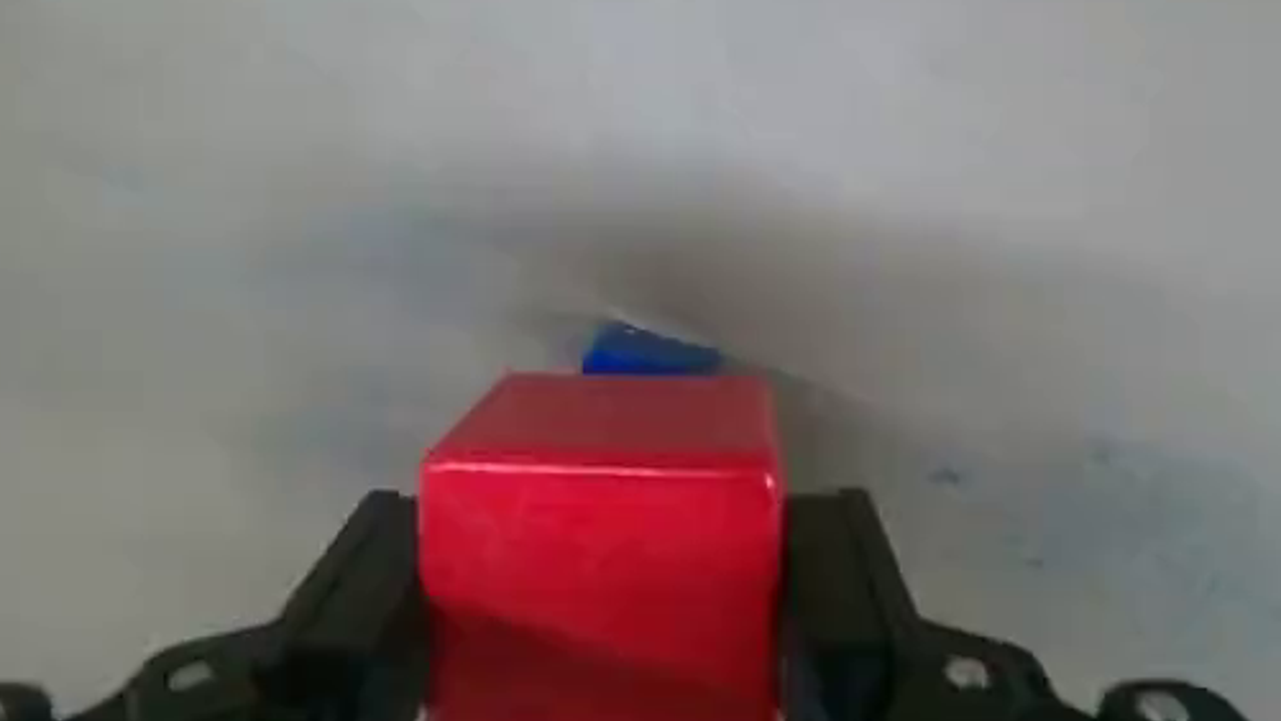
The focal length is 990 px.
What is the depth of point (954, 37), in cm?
24.9
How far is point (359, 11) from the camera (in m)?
0.254
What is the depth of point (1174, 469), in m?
0.253
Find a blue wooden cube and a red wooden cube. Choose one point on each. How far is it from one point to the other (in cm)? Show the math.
Blue wooden cube: at (645, 351), depth: about 24.2 cm
Red wooden cube: at (602, 581), depth: about 12.3 cm
Gap across the image: about 1.3 cm
Depth gap = 24.2 - 12.3 = 11.9 cm
Straight-line distance = sqrt(gap across the image^2 + depth gap^2) = sqrt(1.3^2 + 11.9^2) = 12.0 cm
